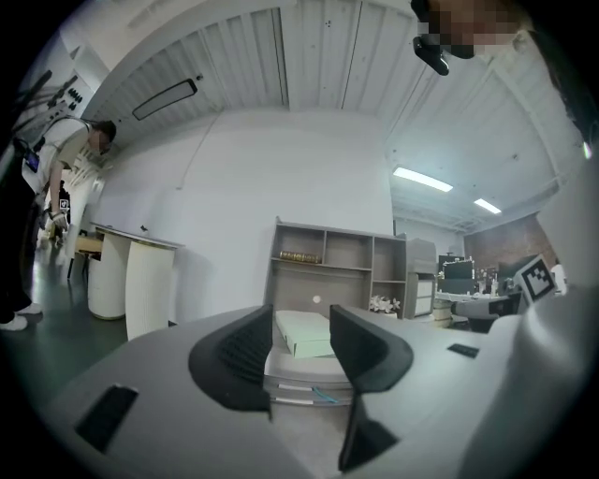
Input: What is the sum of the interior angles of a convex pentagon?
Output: The interior angles of a convex pentagon sum to 540 degrees.
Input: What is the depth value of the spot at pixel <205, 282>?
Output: 90.9 centimetres.
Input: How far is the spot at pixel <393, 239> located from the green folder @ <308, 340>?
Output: 80.1 centimetres.
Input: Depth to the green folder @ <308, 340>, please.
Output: 39.7 centimetres.
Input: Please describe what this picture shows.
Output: A wide-angle view from a gripper shows a pale green, box-like object between two black fingers, with a grey shelving unit, a white wall, and people in an indoor workspace around it.
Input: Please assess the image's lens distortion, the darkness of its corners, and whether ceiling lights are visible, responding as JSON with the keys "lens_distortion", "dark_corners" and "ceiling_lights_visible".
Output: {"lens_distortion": "strong fisheye", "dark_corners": true, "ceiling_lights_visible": true}
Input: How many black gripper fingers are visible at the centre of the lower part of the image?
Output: Two black gripper fingers are visible.
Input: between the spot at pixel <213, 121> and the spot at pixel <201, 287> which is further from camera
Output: The spot at pixel <213, 121>.
